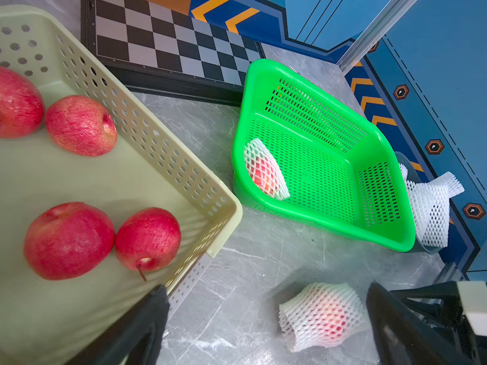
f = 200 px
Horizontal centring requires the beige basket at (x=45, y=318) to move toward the right.
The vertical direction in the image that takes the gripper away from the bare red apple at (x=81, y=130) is down.
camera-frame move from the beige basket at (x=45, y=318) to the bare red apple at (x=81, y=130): 8 mm to the right, 166 mm up and 27 mm forward
